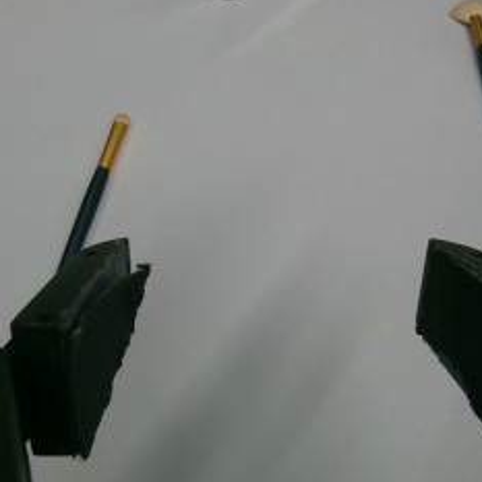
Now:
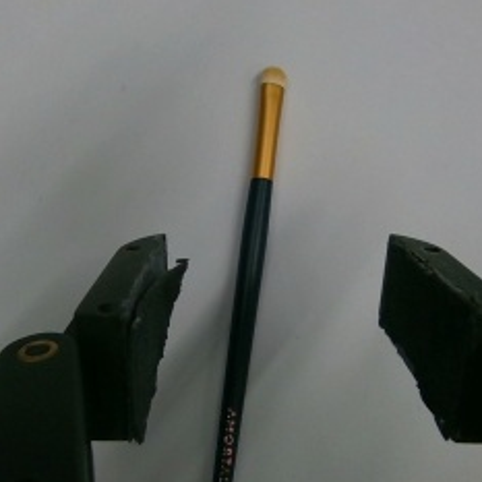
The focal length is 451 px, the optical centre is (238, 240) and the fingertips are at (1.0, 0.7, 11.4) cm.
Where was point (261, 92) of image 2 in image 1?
[112, 125]
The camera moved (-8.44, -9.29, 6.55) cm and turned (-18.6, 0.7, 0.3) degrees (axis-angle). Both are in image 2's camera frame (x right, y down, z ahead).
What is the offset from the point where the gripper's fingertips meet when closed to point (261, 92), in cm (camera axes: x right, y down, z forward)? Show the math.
Same point in image 1: (112, 125)
Lens distortion: small
With the camera's turn undone = (112, 125) rotated by (18.6, -0.7, -0.3) degrees = (85, -52)
Disparity in x = 85 - 261 = -176 px
Pixels from centre = 85 - 238 = -153 px
Depth = (focal length * move right - pixels from centre * move ahead) / disparity = (451 * (-8.44) - (-153) * 6.55) / (-176) = (-3806.44 - (-1002.15)) / (-176) = -2804.29 / (-176) = 15.9 cm
Right of the camera = (x - centre x) * depth / focal length = (261 - 238) * 15.9 / 451 = 0.8 cm
Down from the camera = (y - centre y) * depth / focal length = (92 - 240) * 15.9 / 451 = -5.2 cm
Offset = (right, down, depth) - fingertips = (0.8, -5.2, 15.9) - (1.0, 0.7, 11.4) = (-0.2, -5.9, 4.5) cm
Between the fingers? no
